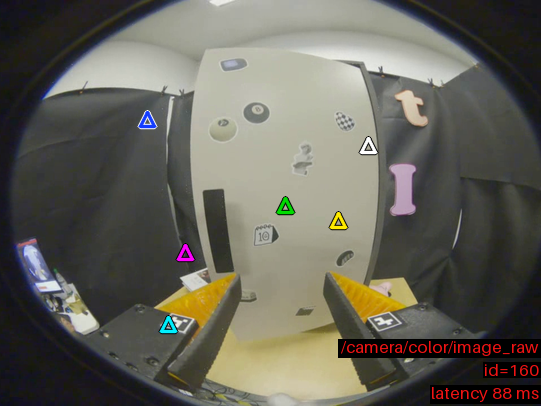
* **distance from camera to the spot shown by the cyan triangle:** 6.3 centimetres.
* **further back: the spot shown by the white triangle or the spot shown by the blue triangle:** The spot shown by the blue triangle.
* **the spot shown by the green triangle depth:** 31.7 centimetres.
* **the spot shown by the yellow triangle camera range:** 35.2 centimetres.
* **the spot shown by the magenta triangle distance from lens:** 118.3 centimetres.
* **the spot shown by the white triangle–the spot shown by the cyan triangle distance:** 44.6 centimetres.
